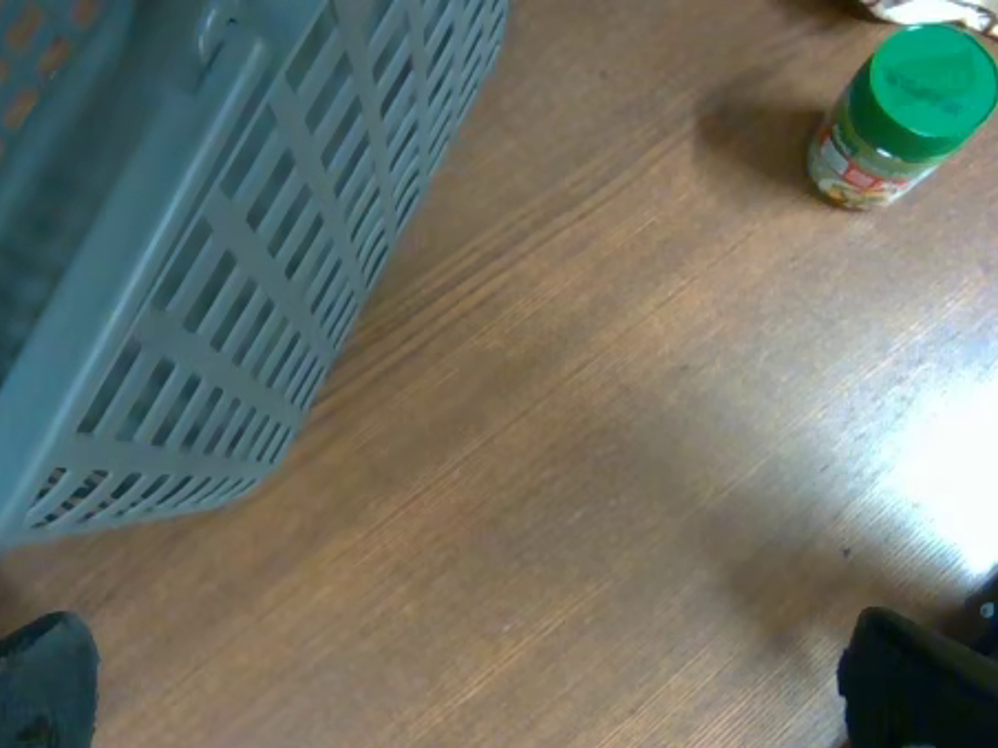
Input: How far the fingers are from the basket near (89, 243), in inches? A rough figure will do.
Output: About 5 inches
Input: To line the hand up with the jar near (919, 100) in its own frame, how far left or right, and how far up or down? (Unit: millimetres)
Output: 213 millimetres right; 50 millimetres up
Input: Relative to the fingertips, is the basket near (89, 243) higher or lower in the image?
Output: Higher
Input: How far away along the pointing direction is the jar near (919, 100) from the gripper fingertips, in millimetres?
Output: About 316 millimetres
